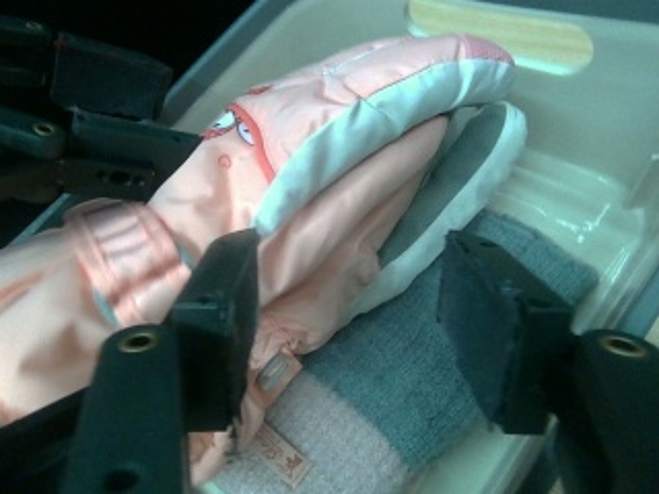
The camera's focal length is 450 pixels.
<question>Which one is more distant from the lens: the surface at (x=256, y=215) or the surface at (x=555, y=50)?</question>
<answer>the surface at (x=555, y=50)</answer>
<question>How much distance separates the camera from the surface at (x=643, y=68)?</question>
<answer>0.161 meters</answer>
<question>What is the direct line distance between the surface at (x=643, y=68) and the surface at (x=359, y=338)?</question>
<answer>0.139 meters</answer>
